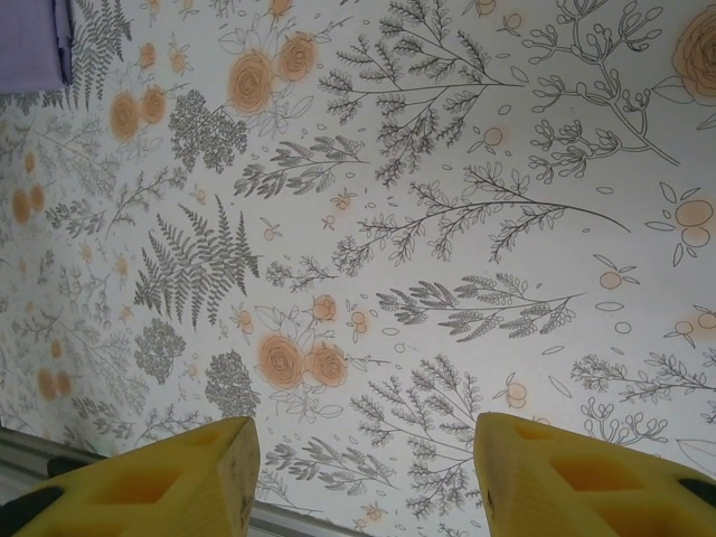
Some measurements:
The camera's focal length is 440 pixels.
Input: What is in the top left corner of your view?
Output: It looks like a piece of purple folded cloth.
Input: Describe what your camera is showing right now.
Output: I see my two yellow gripper fingers over a white surface printed with dark leafy sprigs and orange flowers, with a piece of purple fabric in one corner.
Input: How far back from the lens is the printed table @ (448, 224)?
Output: 238 millimeters.
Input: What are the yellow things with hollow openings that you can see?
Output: My gripper's fingers.
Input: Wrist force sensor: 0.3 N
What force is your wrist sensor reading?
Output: My wrist force sensor reads 0.3 N.
